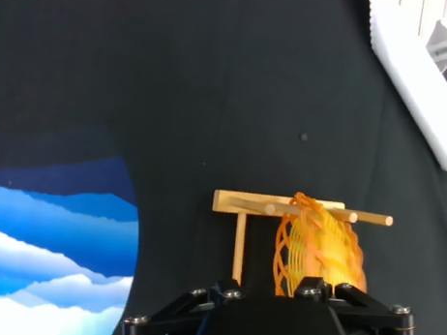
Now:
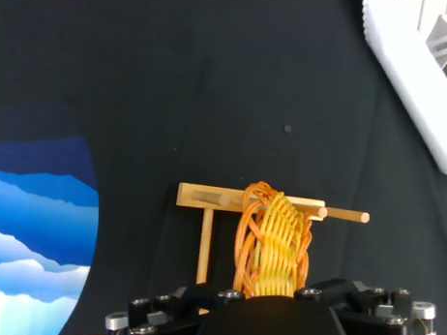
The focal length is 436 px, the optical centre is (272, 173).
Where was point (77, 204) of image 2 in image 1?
[119, 220]
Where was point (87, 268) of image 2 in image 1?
[130, 278]
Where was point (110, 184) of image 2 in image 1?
[148, 199]
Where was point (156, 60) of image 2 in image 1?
[183, 79]
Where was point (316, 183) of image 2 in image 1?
[333, 186]
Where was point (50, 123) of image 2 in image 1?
[90, 145]
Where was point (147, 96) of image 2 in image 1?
[177, 114]
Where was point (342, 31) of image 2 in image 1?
[350, 41]
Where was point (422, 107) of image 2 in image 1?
[425, 111]
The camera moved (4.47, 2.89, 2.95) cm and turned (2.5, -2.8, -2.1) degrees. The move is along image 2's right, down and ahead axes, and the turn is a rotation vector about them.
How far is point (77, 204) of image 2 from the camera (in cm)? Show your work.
Same point in image 1: (119, 220)
Lens distortion: small
Corrected for the turn = (119, 220) rotated by (-2.5, 2.8, 2.1) degrees = (140, 233)
Disparity in x = 140 - 77 = 63 px
Pixels from centre = 140 - 272 = -132 px
Depth = (focal length · move right - pixels from centre · move ahead) / disparity = (436 · 4.47 - (-132) · 2.95) / 63 = (1948.92 - (-389.4)) / 63 = 2338.32 / 63 = 37.1 cm
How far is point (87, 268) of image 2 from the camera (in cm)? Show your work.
Same point in image 1: (130, 278)
Lens distortion: small
Corrected for the turn = (130, 278) rotated by (-2.5, 2.8, 2.1) degrees = (148, 292)
Disparity in x = 148 - 87 = 61 px
Pixels from centre = 148 - 272 = -124 px
Depth = (focal length · move right - pixels from centre · move ahead) / disparity = (436 · 4.47 - (-124) · 2.95) / 61 = (1948.92 - (-365.8)) / 61 = 2314.72 / 61 = 37.9 cm
